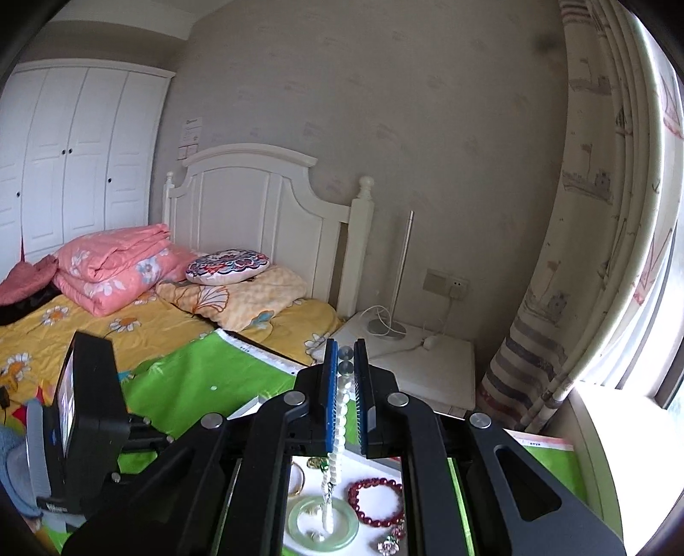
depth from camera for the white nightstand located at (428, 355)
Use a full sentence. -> The white nightstand located at (428, 355) has a depth from the camera of 86.0 centimetres.
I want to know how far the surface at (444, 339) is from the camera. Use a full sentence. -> The camera depth at the surface at (444, 339) is 97.5 centimetres.
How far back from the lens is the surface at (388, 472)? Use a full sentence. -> In camera coordinates, the surface at (388, 472) has a depth of 28.6 centimetres.
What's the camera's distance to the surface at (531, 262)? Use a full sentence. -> Relative to the camera, the surface at (531, 262) sits at a depth of 82.0 centimetres.
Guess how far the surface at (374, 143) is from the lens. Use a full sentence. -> Looking through the camera, the surface at (374, 143) is about 96.4 centimetres away.
